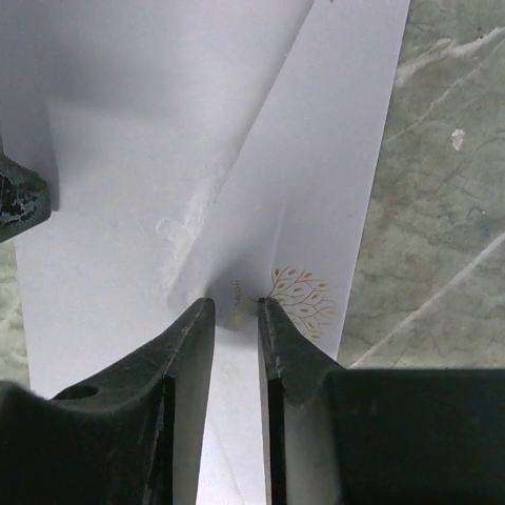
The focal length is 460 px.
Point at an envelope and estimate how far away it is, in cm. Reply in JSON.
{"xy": [213, 194], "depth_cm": 13.7}
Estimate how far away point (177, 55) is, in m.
0.12
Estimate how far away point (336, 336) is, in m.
0.15
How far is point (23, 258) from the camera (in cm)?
15.0
